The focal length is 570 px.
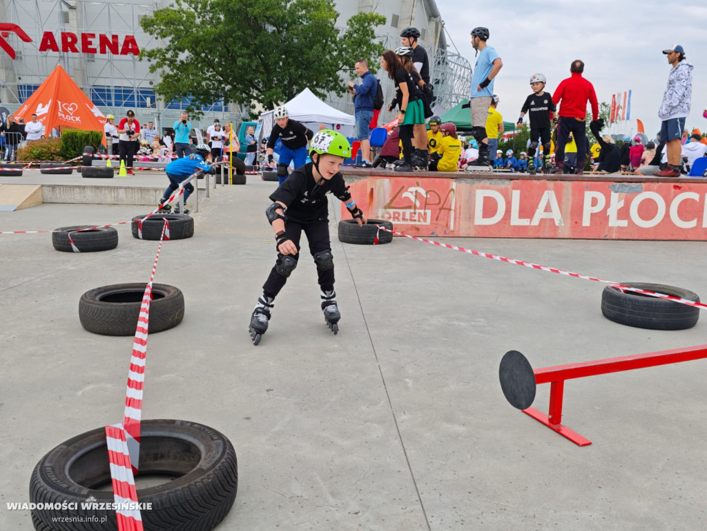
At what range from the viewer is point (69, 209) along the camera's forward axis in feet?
42.0

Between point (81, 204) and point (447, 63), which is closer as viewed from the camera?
point (81, 204)

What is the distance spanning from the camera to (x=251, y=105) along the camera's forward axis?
3588 cm

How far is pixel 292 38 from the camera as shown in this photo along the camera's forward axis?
107ft

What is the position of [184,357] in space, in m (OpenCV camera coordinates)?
(-1.22, 0.66, 4.12)

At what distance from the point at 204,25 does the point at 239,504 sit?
3491cm

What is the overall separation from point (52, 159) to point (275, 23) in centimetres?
1531

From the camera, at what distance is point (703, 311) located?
578 centimetres

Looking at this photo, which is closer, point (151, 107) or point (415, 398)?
point (415, 398)

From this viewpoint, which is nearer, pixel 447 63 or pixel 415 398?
pixel 415 398

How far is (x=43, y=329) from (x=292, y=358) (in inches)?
84.3

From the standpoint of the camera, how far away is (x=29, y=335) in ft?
14.7

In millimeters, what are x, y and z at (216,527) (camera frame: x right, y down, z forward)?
(-539, 1027, 2250)

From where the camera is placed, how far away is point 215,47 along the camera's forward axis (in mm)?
32125

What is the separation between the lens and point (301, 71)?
3284 cm

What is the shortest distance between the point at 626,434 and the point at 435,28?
67766mm

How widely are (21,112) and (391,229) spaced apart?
2737cm

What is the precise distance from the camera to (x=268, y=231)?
1018cm

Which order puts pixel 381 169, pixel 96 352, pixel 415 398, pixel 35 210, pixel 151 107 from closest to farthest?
pixel 415 398 < pixel 96 352 < pixel 381 169 < pixel 35 210 < pixel 151 107

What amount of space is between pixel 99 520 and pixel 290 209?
3.07 metres

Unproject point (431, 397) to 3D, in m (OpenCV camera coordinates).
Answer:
(0.48, 0.82, 3.53)

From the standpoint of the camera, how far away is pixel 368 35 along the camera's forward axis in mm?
34906

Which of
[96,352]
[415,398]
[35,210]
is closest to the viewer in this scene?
[415,398]
